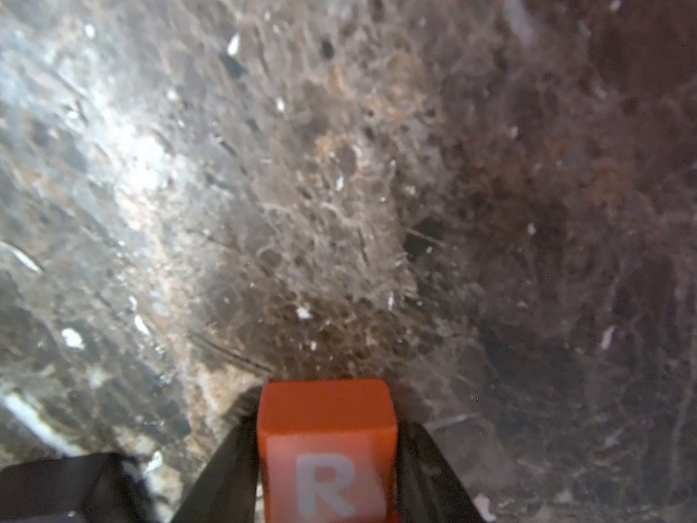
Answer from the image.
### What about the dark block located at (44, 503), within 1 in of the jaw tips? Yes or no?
no

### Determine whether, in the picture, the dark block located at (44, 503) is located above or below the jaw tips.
below

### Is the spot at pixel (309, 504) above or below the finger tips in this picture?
below

